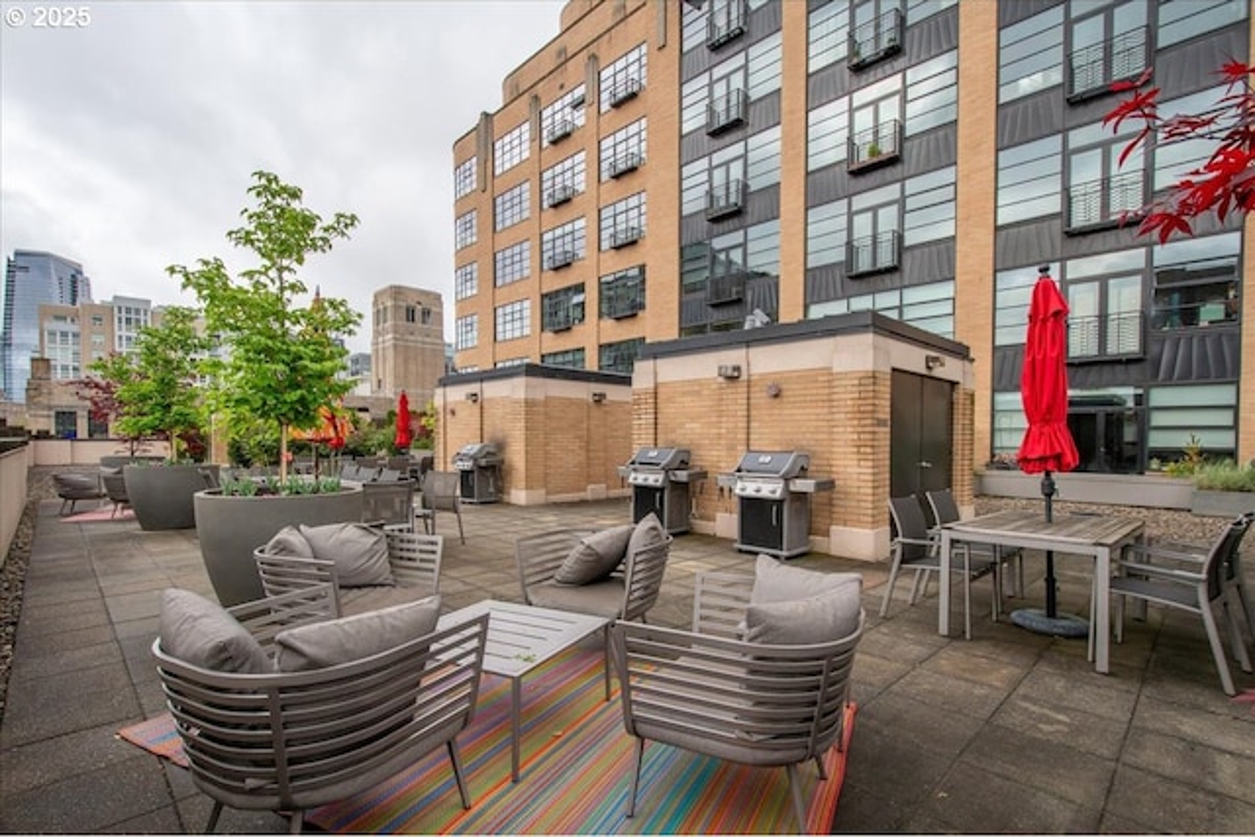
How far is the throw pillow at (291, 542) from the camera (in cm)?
375.2
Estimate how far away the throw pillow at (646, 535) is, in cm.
380.6
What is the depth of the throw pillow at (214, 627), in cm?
183.7
